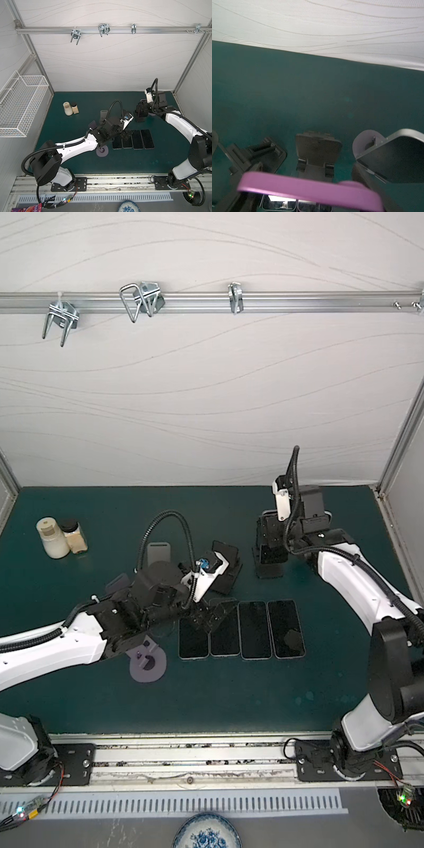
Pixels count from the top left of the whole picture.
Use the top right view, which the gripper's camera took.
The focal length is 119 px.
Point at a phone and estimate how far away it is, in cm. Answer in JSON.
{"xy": [307, 189], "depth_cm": 5.3}
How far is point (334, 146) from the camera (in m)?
0.169
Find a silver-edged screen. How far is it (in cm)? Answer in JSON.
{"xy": [417, 157], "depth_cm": 12.8}
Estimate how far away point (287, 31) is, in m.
0.371
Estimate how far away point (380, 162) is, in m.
0.181
